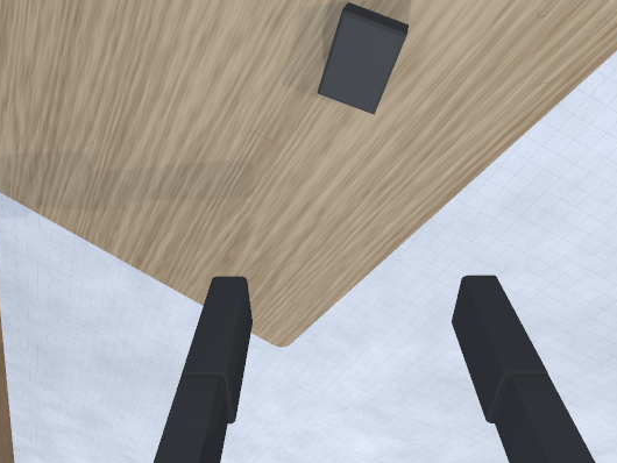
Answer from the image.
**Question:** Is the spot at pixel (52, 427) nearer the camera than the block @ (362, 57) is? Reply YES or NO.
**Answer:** NO.

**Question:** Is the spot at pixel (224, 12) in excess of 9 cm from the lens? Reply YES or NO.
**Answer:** YES.

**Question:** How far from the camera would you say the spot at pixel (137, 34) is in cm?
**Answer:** About 19.4 cm.

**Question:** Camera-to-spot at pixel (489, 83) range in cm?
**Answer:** About 17.3 cm.

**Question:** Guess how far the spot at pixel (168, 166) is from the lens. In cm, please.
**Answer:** About 23.8 cm.

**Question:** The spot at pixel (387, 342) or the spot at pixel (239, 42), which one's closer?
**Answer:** The spot at pixel (239, 42).

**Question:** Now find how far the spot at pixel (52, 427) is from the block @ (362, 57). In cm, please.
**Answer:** About 57.4 cm.

